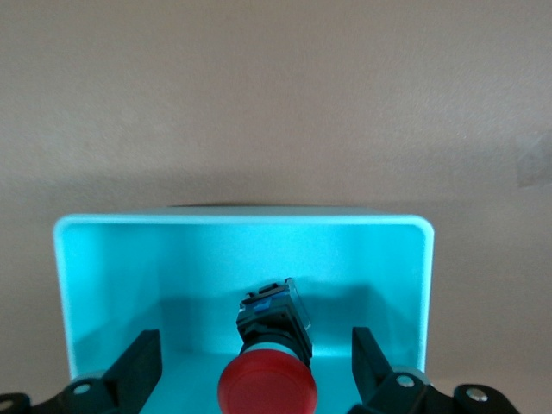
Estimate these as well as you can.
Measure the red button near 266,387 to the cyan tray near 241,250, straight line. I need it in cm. They're about 8.9 cm apart.
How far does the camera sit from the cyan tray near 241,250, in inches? 7.9 in.
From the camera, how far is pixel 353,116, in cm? It's 18.6 cm away.
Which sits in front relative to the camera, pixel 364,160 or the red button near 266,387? The red button near 266,387, I think.
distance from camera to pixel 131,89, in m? It's 0.191 m away.
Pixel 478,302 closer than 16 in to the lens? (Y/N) Y
